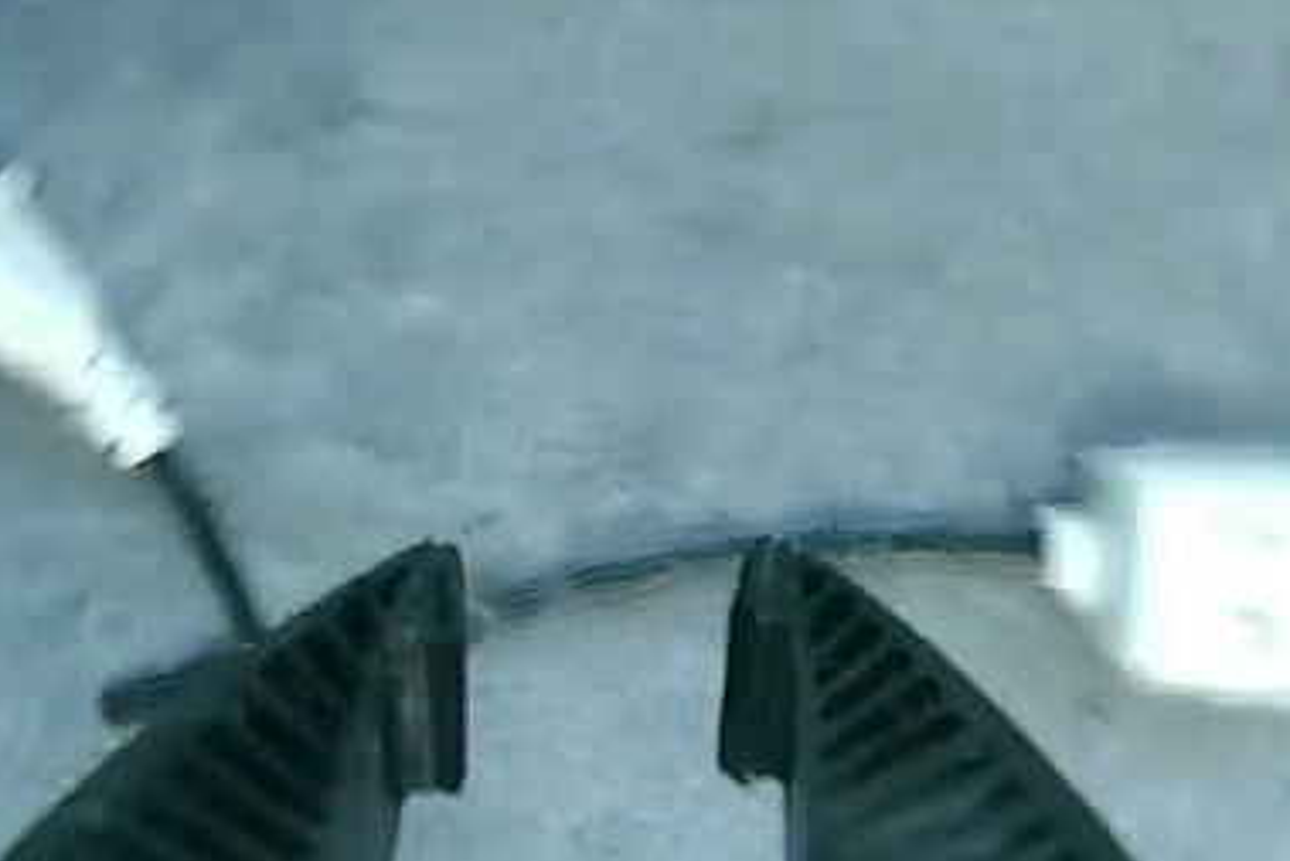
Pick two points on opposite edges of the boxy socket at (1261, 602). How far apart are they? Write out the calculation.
Actual size ≈ 3.6 cm
Endpoints: (1256, 704), (1271, 450)
Size in pixels = √((1271 - 1256)² + (704 - 450)²) = 254 px
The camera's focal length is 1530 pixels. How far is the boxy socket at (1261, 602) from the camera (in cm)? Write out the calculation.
Depth = focal length × actual size / size in pixels = 1530 × 3.6 / 254 = 21.7 cm
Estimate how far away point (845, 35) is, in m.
0.219
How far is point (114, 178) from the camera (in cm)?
20.6
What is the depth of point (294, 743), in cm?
10.5
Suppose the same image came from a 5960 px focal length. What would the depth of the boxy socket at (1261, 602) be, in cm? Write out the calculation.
Depth = focal length × actual size / size in pixels = 5960 × 3.6 / 254 = 84.5 cm
